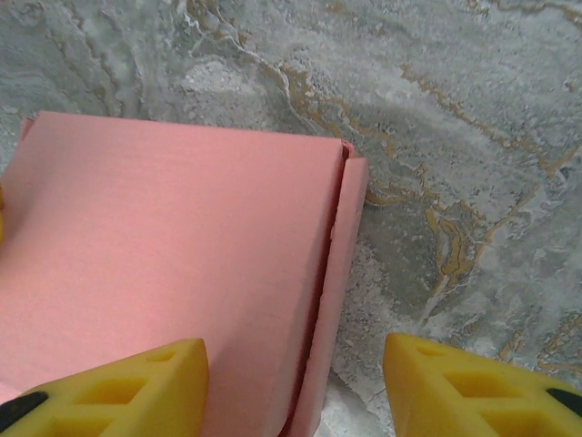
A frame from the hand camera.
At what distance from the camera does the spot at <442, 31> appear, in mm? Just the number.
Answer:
153
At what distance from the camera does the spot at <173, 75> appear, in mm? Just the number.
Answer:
192
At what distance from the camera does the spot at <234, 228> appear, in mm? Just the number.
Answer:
113
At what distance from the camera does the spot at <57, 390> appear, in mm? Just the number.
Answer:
66
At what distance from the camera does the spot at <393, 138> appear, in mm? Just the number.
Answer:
154
